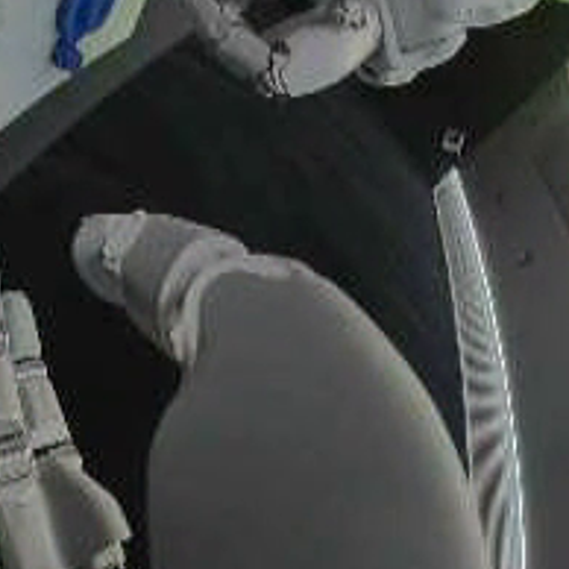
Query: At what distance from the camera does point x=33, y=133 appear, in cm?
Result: 31.6 cm
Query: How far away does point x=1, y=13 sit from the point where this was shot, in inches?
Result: 6.4 in
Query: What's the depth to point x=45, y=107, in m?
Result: 0.312 m
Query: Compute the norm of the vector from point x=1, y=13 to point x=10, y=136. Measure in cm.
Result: 13.6 cm
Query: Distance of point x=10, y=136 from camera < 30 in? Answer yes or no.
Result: Yes
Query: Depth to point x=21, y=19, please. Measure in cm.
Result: 18.6 cm
